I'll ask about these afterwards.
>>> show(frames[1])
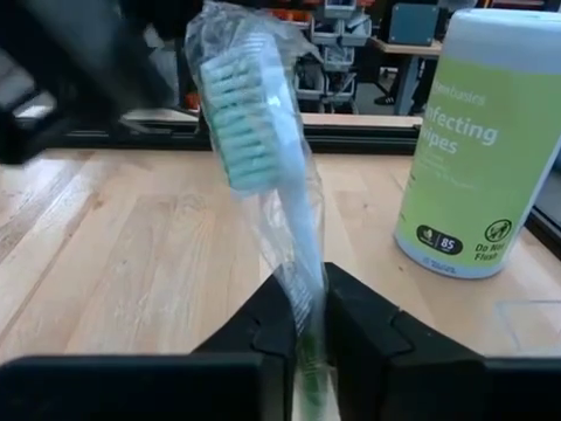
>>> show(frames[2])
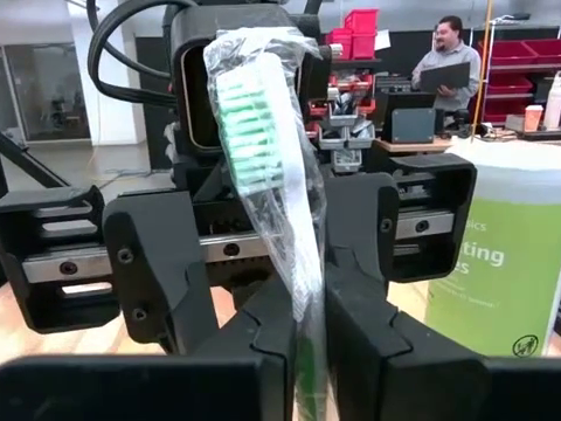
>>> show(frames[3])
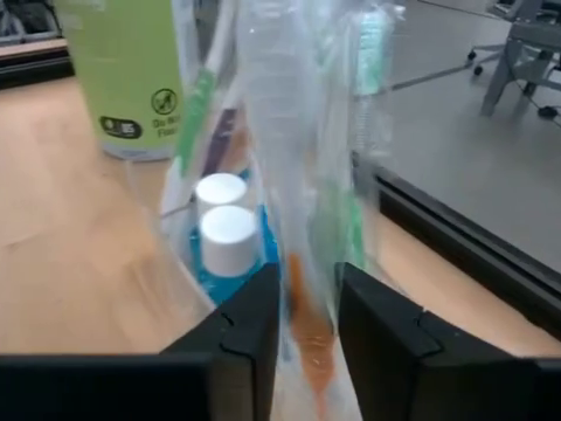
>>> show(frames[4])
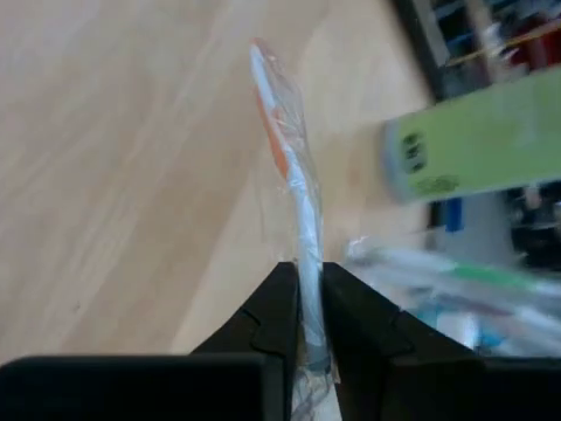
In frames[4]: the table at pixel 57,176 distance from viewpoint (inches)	6.0
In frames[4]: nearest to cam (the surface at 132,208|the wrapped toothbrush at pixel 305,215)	wrapped toothbrush at pixel 305,215
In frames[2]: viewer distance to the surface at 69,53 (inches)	176.8
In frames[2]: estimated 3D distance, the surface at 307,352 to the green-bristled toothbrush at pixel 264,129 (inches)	2.2
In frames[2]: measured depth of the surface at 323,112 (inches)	81.1
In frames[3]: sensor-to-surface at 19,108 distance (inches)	16.8
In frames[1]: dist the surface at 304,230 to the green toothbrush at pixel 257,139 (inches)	0.9
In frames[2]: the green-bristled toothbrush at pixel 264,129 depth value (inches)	3.7
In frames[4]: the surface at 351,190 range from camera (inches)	13.9
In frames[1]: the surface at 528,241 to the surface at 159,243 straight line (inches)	15.2
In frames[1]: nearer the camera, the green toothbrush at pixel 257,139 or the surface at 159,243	green toothbrush at pixel 257,139
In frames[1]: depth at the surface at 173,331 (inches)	11.1
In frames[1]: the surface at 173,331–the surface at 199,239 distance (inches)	4.6
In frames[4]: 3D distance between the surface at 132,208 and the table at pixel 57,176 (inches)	1.4
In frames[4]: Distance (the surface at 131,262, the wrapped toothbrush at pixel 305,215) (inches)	3.9
